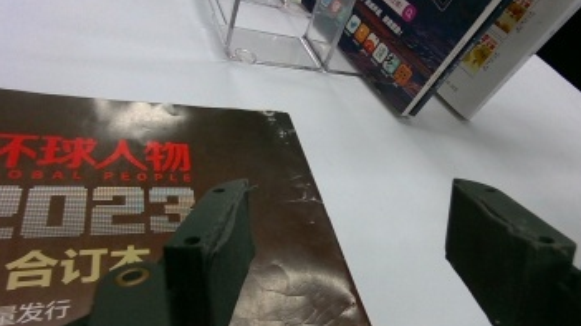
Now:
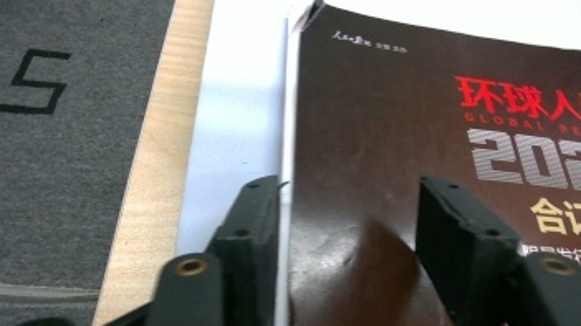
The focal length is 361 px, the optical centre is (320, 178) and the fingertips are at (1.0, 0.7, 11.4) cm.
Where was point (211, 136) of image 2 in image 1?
out of view
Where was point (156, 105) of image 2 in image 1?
out of view
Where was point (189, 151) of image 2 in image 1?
out of view
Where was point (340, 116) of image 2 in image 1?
out of view
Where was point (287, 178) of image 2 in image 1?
out of view
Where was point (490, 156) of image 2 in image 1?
out of view
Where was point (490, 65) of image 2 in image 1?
[41, 120]
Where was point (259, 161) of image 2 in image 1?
out of view
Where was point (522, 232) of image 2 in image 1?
out of view
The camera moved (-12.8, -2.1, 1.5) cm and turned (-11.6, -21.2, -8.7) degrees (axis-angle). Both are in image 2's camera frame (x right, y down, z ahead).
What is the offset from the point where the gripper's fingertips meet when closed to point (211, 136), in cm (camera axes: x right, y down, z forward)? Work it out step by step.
In image 1: out of view, so can't triangulate
Estimated depth ≈ 12.5 cm
Right of the camera = (x − centre x) × depth / focal length = (211 − 320) × 12.5 / 361 = -3.8 cm
Down from the camera = (y − centre y) × depth / focal length = (136 − 178) × 12.5 / 361 = -1.5 cm
Offset = (right, down, depth) − fingertips = (-3.8, -1.5, 12.5) − (1.0, 0.7, 11.4) = (-4.8, -2.2, 1.1) cm
Is that point where the fingertips would close? no
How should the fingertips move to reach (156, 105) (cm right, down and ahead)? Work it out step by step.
In image 1: out of view, so can't triangulate
Estimated depth ≈ 14.1 cm
Right of the camera = (x − centre x) × depth / focal length = (156 − 320) × 14.1 / 361 = -6.4 cm
Down from the camera = (y − centre y) × depth / focal length = (105 − 178) × 14.1 / 361 = -2.9 cm
Offset = (right, down, depth) − fingertips = (-6.4, -2.9, 14.1) − (1.0, 0.7, 11.4) = (-7.4, -3.6, 2.7) cm
Is that point where the fingertips would close? no
